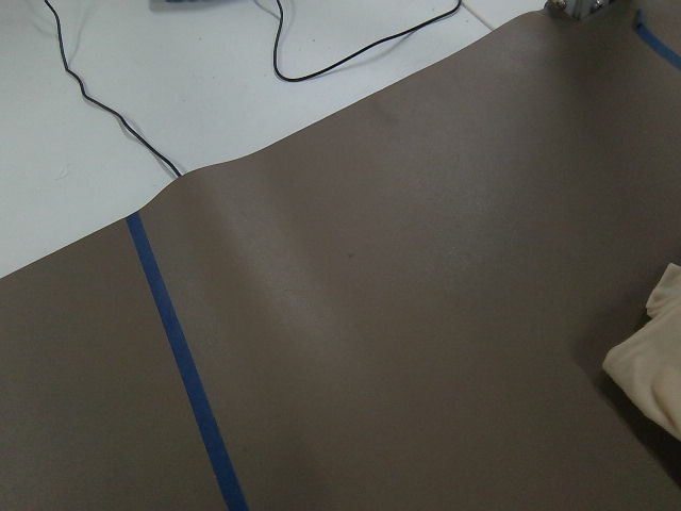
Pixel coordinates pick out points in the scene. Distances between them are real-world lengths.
Distance (the point at <638, 101>, the point at <592, 169>): 7.0 cm
Euclidean the point at <244, 160>–the point at <317, 265>: 11.0 cm
the point at <638, 101> or the point at <300, 412> nearer camera: the point at <300, 412>
depth order the point at <244, 160> vs the point at <317, 265> - farther: the point at <244, 160>
